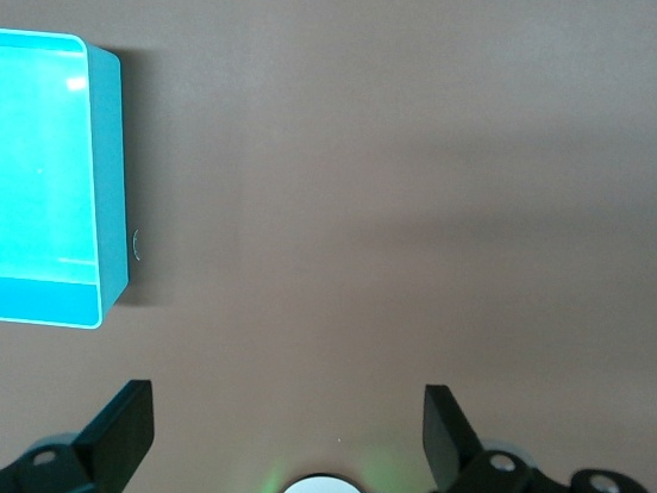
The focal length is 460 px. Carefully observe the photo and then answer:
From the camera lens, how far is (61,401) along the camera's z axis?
681mm

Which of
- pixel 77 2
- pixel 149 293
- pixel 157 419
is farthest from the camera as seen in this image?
pixel 157 419

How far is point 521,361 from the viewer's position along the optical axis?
26.34 inches

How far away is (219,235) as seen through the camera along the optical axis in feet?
2.007

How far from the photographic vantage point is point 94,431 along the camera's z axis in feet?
0.390

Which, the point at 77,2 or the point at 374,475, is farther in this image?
the point at 374,475

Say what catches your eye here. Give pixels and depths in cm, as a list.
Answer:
- bin [110,183]: 55.2 cm

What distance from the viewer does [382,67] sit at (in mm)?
555

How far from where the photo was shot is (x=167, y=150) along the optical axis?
1.902ft

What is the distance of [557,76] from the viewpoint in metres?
0.560

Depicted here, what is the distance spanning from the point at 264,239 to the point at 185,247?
10.8cm

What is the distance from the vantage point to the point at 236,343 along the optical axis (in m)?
0.656

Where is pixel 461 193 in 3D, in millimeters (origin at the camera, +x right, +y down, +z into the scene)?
(172, -69, 600)

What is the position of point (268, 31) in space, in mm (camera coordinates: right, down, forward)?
(-72, -257, 542)

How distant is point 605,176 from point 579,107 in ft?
0.318

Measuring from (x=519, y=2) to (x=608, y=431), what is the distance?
62.1 cm

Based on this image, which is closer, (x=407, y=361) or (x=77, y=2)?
(x=77, y=2)

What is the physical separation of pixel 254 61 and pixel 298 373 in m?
0.427
